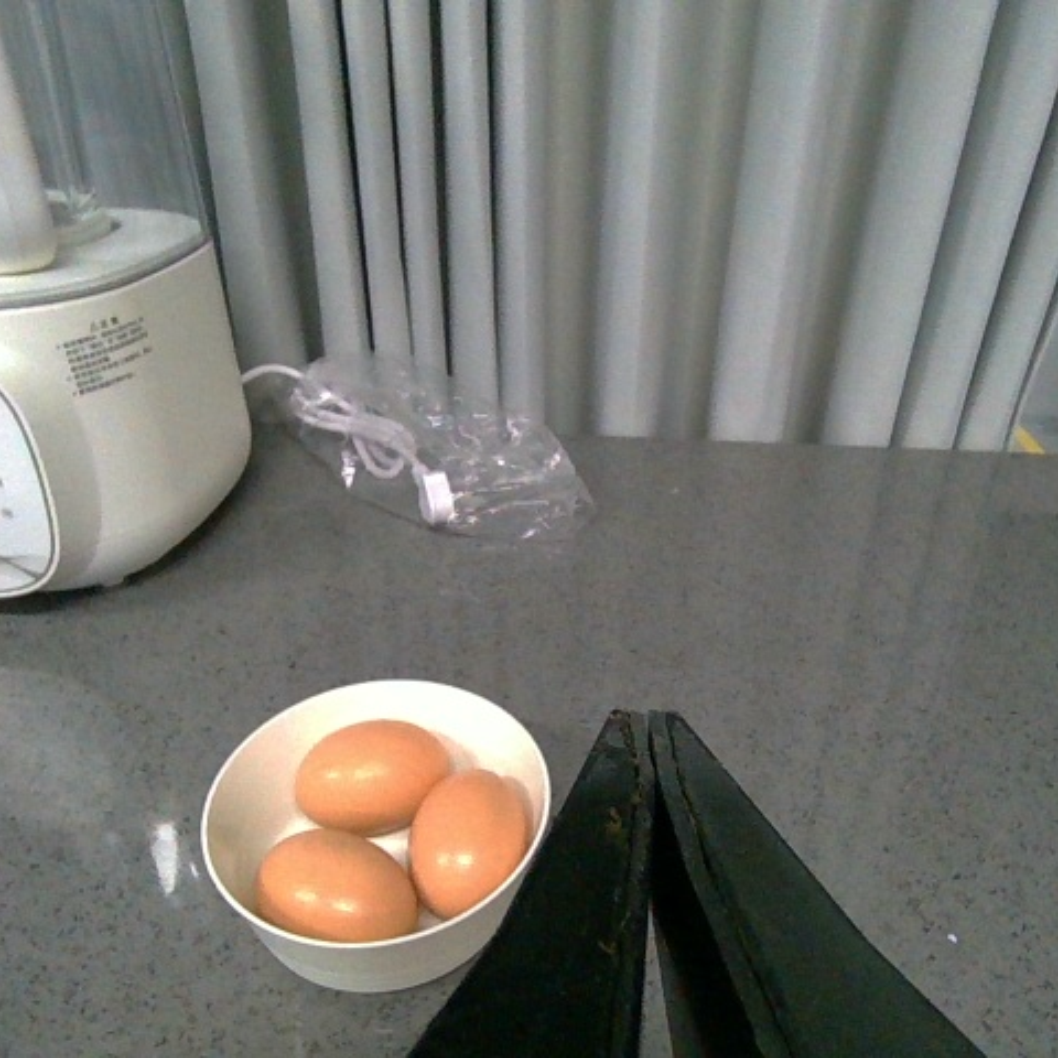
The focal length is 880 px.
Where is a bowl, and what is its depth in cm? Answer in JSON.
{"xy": [250, 810], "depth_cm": 31.7}
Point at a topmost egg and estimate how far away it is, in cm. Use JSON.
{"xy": [366, 776], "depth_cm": 32.3}
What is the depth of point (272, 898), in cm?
28.0
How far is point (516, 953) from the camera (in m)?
0.063
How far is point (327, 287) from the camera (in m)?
0.630
